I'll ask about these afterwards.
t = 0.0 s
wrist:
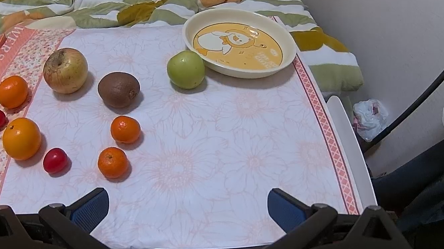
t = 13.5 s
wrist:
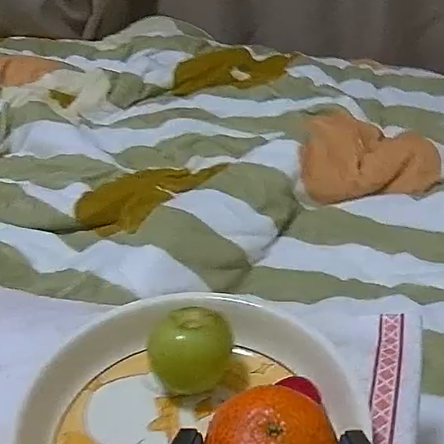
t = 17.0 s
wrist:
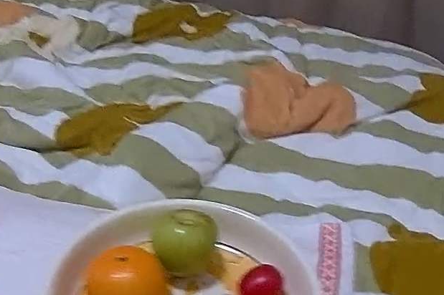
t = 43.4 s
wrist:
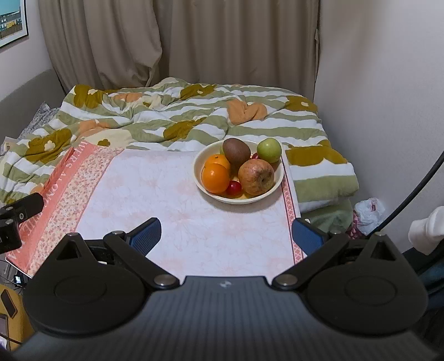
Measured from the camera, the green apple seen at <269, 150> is 43.7 centimeters away.
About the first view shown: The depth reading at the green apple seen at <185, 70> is 33.9 centimeters.
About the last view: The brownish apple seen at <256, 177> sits 38.1 centimeters from the camera.
